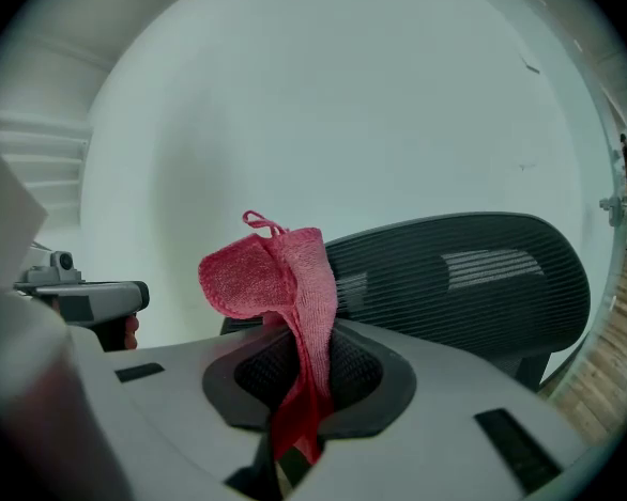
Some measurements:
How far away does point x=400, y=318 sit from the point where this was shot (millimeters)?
roughly 114 mm
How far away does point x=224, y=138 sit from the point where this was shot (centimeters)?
roughly 23.2 cm
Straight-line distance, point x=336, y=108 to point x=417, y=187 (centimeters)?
roughly 17.2 cm
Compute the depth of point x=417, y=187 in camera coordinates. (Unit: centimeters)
roughly 19.9 cm
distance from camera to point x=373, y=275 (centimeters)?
roughly 11.9 cm
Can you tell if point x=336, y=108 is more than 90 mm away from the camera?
yep
